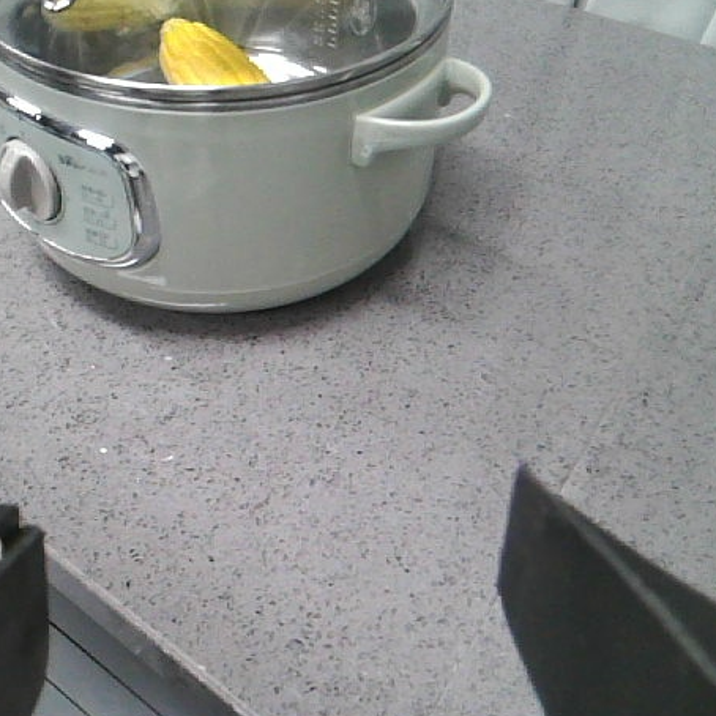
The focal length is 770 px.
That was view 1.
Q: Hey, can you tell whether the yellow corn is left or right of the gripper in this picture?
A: left
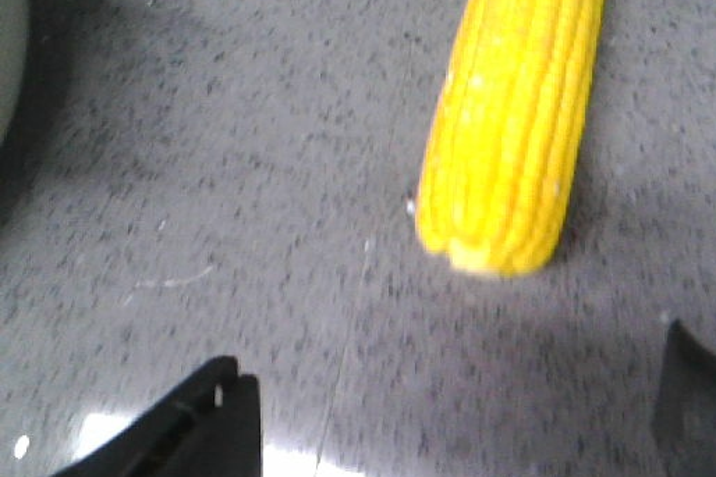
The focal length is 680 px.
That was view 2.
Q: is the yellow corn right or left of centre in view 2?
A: right
